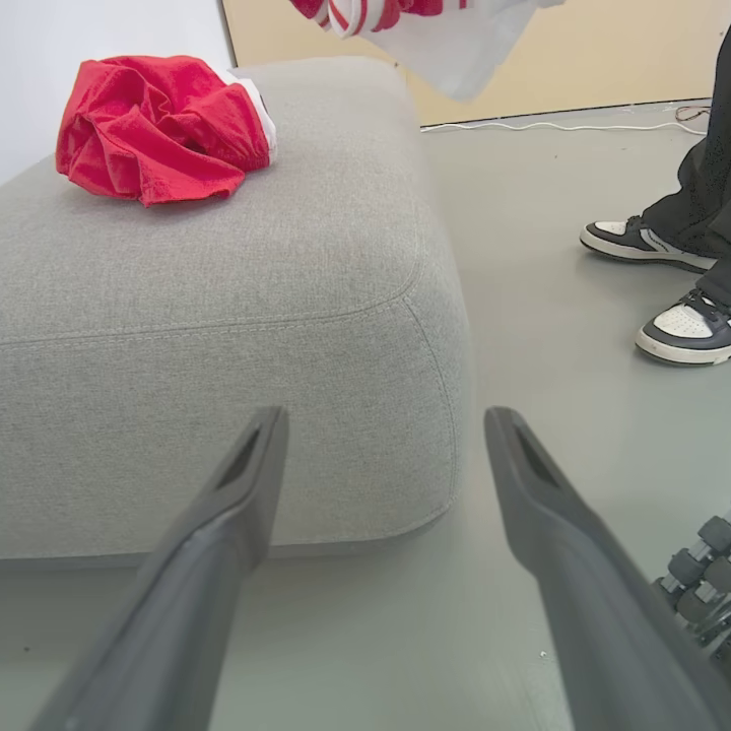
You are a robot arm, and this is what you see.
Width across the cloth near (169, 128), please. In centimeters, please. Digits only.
16.7

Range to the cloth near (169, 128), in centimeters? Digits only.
39.4

